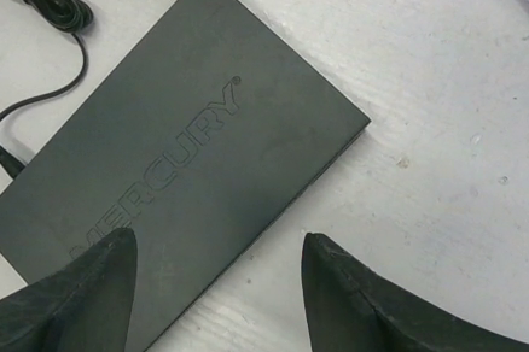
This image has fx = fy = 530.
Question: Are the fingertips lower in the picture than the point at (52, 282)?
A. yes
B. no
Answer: B. no

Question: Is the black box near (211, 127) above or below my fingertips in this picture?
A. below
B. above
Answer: B. above

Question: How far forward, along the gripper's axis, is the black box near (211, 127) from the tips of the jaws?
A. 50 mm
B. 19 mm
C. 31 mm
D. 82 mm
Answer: D. 82 mm

